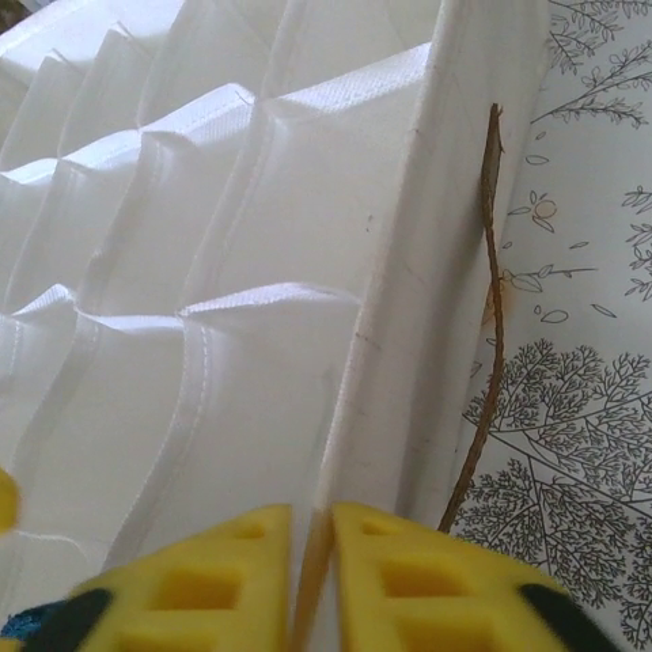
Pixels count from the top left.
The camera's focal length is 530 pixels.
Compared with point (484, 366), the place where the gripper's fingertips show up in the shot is lower.
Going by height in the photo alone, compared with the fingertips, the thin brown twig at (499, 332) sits higher.
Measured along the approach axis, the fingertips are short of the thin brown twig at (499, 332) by 10.4 centimetres.
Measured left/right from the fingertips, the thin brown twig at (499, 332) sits 7.0 centimetres to the right.
